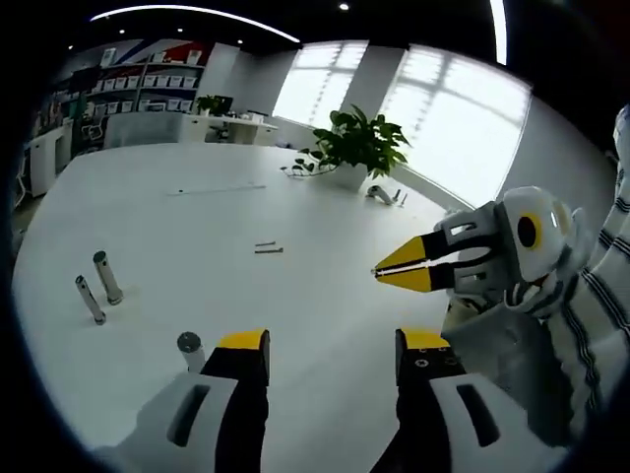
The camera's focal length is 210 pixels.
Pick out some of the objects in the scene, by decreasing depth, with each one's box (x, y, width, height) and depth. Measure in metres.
- white window blind: [274, 41, 93, 87], 2.842 m
- white desk: [179, 114, 99, 32], 2.040 m
- white window blind: [381, 46, 149, 161], 1.747 m
- green potted plant: [282, 105, 127, 86], 0.761 m
- metal cylinder: [177, 332, 29, 41], 0.111 m

